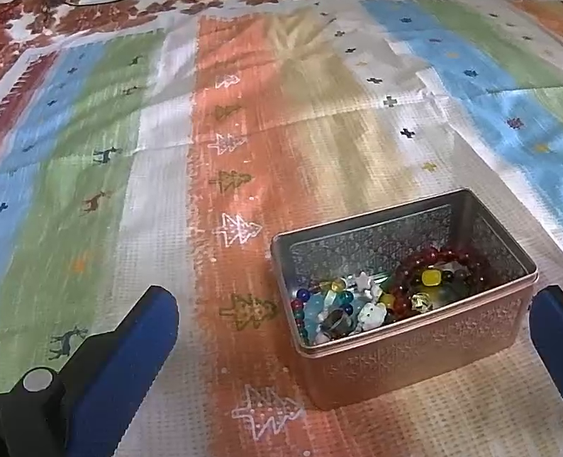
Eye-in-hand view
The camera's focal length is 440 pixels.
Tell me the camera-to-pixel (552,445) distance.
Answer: Approximately 0.202 m.
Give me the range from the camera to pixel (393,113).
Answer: Approximately 0.468 m.
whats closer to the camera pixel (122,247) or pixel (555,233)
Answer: Pixel (555,233).
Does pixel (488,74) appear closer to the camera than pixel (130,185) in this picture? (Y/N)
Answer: N.
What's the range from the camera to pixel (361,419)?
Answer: Approximately 0.242 m.
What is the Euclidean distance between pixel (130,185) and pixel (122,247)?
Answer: Approximately 0.088 m.
